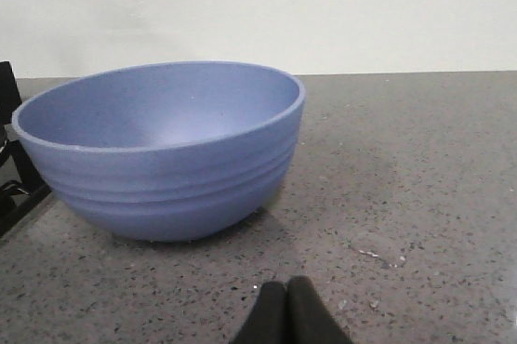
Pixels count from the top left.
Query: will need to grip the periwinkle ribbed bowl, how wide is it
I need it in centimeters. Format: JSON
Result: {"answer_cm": 12.2}
